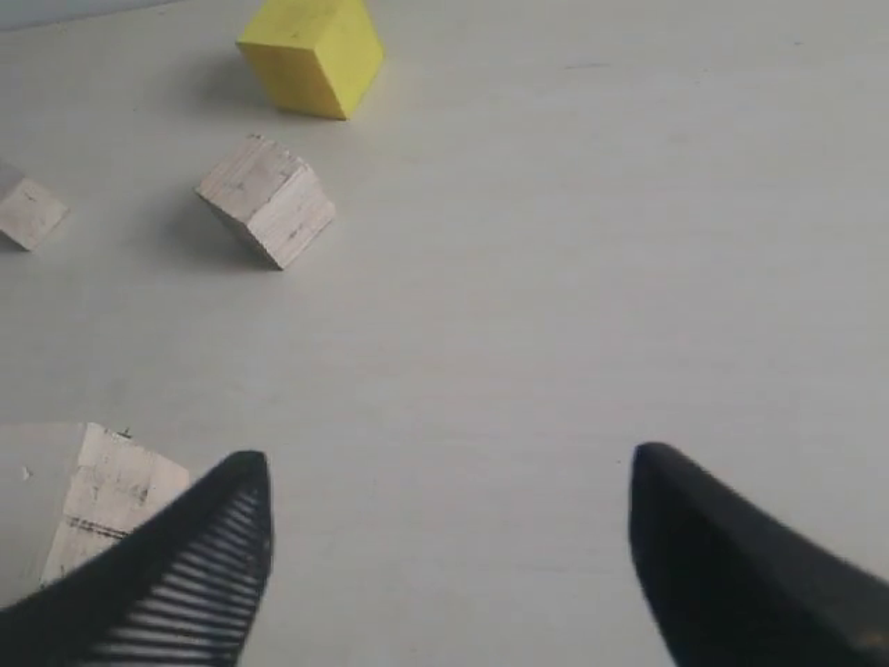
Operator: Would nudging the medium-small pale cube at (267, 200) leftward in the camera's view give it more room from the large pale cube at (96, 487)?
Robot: no
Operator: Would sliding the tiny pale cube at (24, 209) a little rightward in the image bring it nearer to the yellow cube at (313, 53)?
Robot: yes
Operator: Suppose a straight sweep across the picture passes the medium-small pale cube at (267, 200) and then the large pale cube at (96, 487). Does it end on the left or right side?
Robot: left
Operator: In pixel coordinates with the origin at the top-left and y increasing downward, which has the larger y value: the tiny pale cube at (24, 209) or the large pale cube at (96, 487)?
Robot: the large pale cube
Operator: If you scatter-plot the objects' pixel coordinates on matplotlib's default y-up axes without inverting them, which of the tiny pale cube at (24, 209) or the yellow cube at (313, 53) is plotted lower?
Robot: the yellow cube
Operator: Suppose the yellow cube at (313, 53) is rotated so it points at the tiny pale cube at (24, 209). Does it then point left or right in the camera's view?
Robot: left
